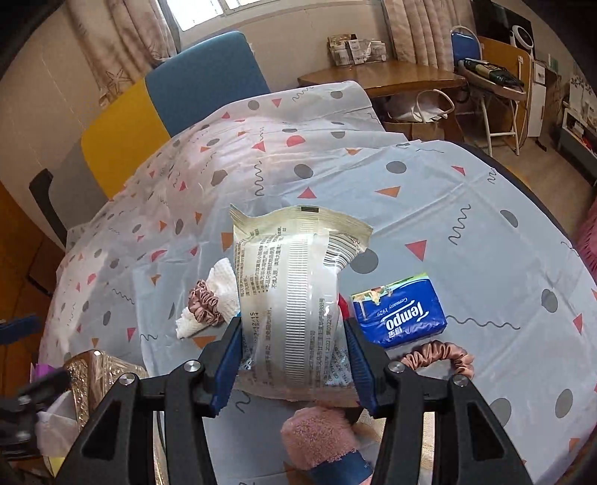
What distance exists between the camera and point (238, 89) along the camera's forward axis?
1.951 ft

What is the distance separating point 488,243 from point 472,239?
2.2 centimetres

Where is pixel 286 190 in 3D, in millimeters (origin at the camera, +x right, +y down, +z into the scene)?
(-10, -102, 326)

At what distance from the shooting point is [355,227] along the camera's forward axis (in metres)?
0.12

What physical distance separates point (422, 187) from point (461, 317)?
0.588 feet

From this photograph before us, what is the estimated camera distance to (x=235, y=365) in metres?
0.09

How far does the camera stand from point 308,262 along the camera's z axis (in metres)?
0.10

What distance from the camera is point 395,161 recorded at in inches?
11.89

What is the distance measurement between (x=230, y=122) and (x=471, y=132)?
5.015 feet

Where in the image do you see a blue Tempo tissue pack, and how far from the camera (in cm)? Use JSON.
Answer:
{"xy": [399, 315], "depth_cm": 16.5}

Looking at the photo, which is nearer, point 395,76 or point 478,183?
point 478,183

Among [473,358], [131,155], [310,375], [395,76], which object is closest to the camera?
[310,375]

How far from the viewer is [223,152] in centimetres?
35.9

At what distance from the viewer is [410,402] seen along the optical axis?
53 millimetres

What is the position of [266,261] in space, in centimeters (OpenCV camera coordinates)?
(-1.2, 0.1, 9.9)

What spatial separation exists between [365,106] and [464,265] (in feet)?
1.58

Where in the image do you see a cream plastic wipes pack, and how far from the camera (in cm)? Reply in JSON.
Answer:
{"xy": [289, 291], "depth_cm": 9.3}

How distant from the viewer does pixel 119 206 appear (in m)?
0.61

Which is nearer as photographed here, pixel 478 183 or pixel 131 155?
pixel 478 183

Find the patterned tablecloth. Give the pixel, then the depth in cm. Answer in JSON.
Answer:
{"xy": [466, 209], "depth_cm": 22.1}

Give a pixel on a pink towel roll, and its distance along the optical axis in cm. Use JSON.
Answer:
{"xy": [321, 437], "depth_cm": 12.5}
